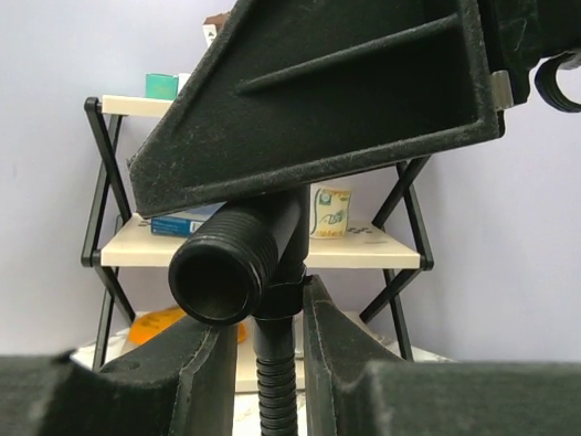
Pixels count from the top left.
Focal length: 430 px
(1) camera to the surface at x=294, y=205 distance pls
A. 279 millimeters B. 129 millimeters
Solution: B
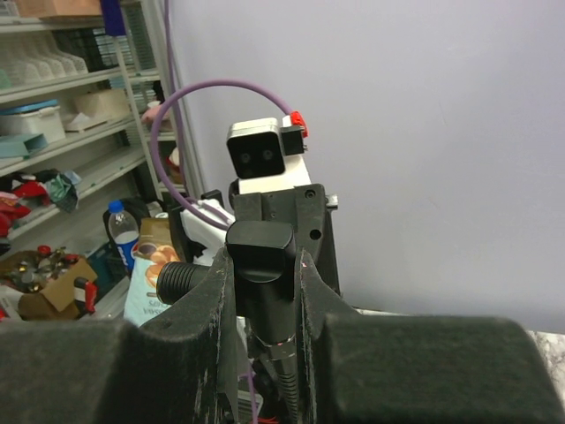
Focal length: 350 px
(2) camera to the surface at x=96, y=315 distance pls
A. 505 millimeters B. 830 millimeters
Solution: B
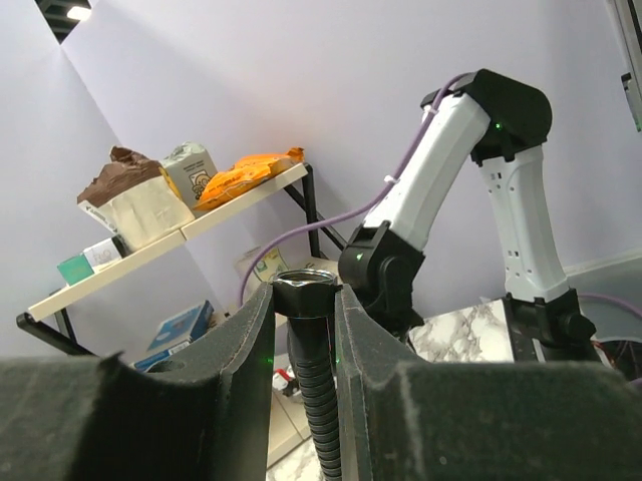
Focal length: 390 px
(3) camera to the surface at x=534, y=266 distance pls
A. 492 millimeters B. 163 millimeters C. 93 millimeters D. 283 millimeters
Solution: A
